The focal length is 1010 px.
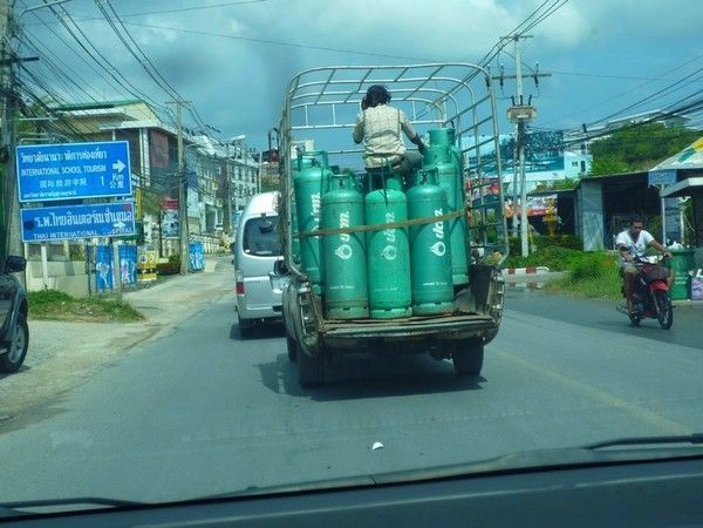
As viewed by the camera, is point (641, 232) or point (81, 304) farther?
point (81, 304)

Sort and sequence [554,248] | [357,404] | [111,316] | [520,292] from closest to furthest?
[357,404]
[111,316]
[520,292]
[554,248]

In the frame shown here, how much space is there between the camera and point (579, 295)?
2480 cm

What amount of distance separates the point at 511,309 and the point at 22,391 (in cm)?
1199

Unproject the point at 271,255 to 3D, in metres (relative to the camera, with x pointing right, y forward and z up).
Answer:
(-1.23, 15.42, 0.13)

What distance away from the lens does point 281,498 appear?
150 inches

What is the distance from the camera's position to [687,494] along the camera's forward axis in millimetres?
3648

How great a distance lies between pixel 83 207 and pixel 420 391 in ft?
51.2

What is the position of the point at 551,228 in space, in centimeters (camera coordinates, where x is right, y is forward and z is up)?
(1200, 6059, 215)

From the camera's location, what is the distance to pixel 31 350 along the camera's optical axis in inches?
624

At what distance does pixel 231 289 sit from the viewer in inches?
1534

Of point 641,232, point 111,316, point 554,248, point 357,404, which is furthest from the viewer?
point 554,248

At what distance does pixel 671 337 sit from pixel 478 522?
36.8 ft

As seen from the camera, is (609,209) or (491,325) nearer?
(491,325)

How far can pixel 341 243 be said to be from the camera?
9.09 metres

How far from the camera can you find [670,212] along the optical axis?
125 ft

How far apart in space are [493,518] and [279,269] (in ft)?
29.7

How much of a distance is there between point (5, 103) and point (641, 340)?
547 inches

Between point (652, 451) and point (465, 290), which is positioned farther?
point (465, 290)

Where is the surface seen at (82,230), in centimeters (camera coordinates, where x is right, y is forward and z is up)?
(-621, 2330, 77)

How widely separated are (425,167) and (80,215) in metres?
15.2

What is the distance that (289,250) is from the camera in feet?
30.8

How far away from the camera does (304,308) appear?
881 centimetres
